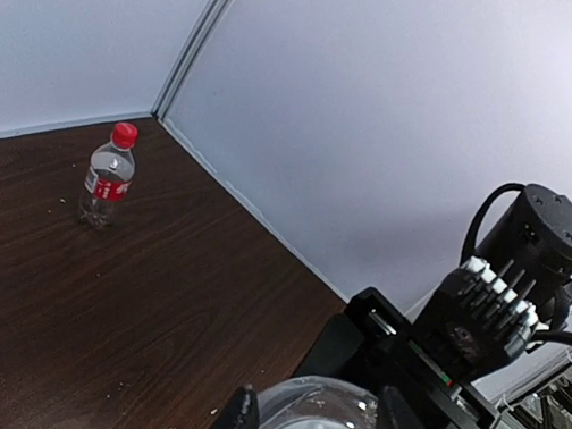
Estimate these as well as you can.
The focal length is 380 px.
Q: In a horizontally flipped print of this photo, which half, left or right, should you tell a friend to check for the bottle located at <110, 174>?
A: right
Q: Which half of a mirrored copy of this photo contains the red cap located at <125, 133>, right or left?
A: right
